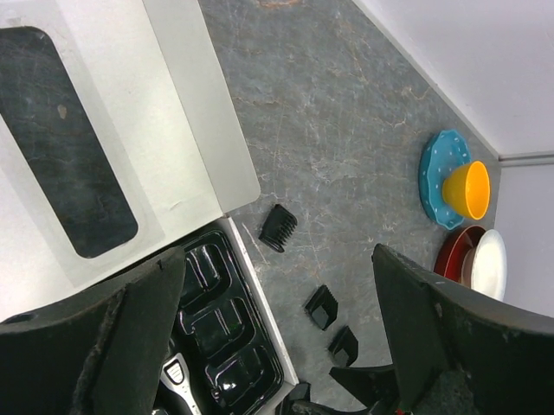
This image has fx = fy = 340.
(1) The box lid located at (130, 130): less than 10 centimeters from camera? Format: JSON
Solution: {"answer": false}
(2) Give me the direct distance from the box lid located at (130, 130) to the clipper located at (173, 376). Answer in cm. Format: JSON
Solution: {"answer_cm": 20.7}
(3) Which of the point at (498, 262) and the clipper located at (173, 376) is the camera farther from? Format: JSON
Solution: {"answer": "point at (498, 262)"}
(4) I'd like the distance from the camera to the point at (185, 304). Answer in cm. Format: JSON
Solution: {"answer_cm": 29.9}
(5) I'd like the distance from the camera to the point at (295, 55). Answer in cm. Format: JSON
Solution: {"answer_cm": 43.5}
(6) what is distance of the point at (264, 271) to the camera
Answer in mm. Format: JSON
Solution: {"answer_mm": 411}
